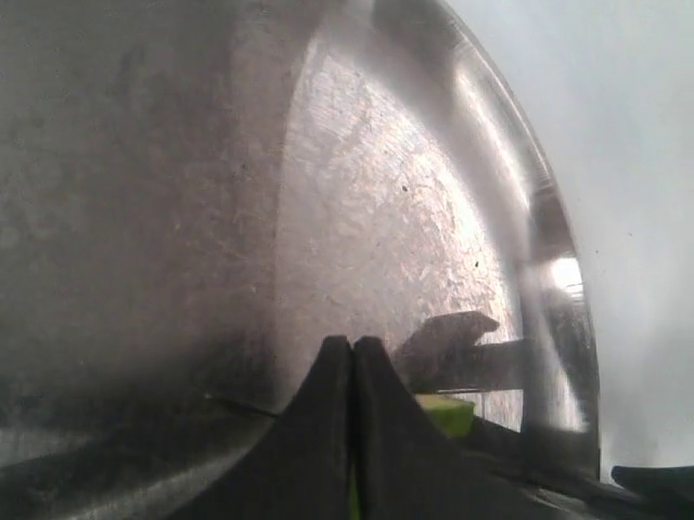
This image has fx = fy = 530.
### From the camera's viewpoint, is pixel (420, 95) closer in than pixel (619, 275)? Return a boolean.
True

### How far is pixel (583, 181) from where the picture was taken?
Roughly 229 mm.

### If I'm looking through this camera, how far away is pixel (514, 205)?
Roughly 191 mm.

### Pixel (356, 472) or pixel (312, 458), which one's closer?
Pixel (312, 458).

